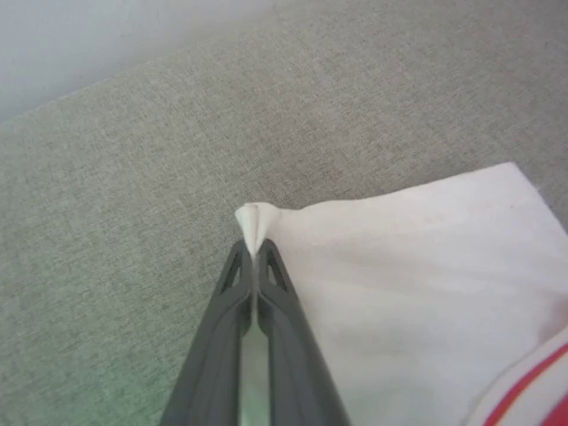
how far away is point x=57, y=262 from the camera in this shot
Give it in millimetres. Close to 107 millimetres.
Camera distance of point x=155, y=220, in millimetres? 117 millimetres or so.
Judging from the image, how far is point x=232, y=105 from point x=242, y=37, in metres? About 0.053 metres, straight-line.
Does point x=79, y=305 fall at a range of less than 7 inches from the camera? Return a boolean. True
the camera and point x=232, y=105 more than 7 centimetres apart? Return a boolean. True
